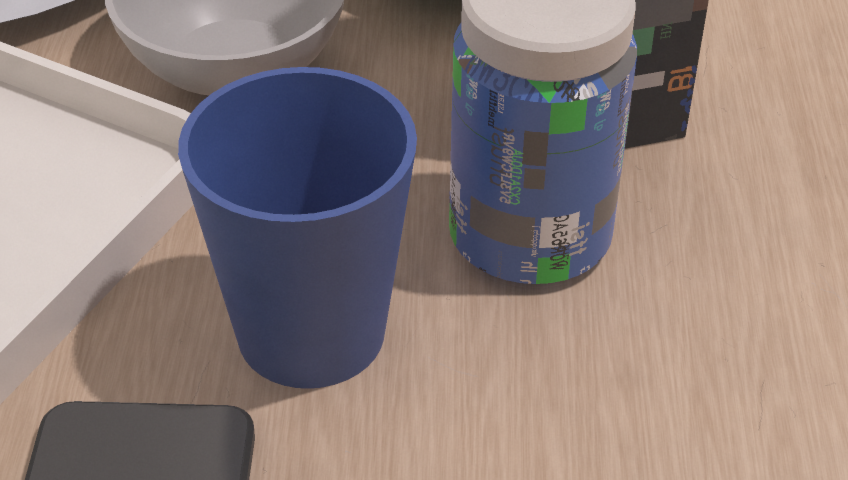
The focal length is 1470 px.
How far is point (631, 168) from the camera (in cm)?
57.7
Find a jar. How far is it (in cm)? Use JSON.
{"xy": [539, 133], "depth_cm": 47.4}
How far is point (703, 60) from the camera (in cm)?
62.7
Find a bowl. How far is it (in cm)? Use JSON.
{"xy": [222, 37], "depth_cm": 63.0}
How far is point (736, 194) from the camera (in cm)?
56.6
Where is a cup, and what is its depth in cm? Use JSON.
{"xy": [302, 264], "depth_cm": 44.2}
